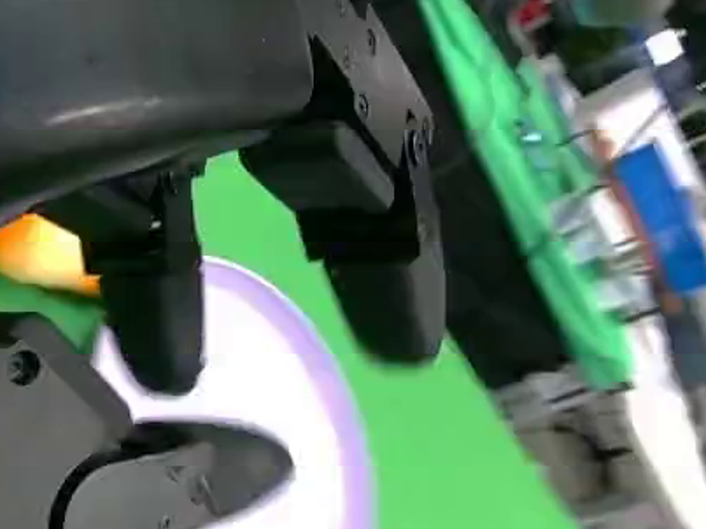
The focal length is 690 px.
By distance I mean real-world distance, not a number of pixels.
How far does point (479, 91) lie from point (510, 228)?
0.188 meters

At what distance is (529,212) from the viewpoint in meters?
0.944

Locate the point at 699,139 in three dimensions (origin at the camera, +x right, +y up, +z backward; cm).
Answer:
(191.1, 69.0, -390.0)

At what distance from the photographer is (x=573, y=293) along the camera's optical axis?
0.972 meters

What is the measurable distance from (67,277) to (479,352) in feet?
2.738

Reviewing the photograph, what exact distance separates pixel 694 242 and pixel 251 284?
855 mm

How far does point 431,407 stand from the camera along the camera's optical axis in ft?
1.909

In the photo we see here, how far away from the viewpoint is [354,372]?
49.5cm

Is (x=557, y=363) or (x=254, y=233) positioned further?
(x=557, y=363)

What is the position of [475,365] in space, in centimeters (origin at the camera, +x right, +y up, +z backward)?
(18.7, -15.6, -105.9)

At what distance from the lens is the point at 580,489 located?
2884 mm

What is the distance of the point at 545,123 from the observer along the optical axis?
129.7cm

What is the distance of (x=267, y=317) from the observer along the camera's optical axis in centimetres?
40.3

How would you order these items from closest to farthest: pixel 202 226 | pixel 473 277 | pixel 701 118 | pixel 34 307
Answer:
pixel 34 307
pixel 202 226
pixel 473 277
pixel 701 118

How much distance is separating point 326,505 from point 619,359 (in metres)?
0.713

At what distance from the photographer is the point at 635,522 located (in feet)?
4.172

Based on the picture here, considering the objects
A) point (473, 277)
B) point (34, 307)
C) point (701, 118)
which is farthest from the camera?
point (701, 118)

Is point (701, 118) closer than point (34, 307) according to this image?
No

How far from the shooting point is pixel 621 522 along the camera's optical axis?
4.204 feet

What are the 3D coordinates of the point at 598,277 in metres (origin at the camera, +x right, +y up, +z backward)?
(0.362, -0.021, -1.036)

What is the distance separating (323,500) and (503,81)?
33.27 inches

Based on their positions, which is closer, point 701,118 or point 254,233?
point 254,233

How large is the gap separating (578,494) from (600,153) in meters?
1.957
